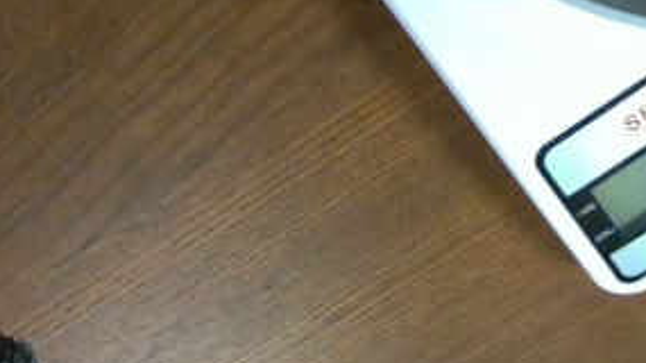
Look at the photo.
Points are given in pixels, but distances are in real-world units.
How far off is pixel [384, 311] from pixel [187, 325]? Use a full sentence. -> From pixel [187, 325] to pixel [384, 311] it is 5.8 centimetres.
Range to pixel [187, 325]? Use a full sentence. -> Pixel [187, 325] sits 22.5 centimetres from the camera.
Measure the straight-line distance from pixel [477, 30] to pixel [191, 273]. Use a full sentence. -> Pixel [477, 30] and pixel [191, 273] are 11.0 centimetres apart.
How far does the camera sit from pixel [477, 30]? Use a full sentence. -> Pixel [477, 30] sits 15.6 centimetres from the camera.
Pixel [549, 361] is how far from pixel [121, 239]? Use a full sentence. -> In the real scene, pixel [121, 239] and pixel [549, 361] are separated by 13.4 centimetres, point to point.
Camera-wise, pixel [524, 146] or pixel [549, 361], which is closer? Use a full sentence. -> Checking pixel [524, 146] against pixel [549, 361], the one with less depth is pixel [524, 146].
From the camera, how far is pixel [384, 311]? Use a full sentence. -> Pixel [384, 311] sits 22.2 centimetres from the camera.
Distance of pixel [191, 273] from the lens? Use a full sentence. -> Pixel [191, 273] is at a depth of 21.6 centimetres.
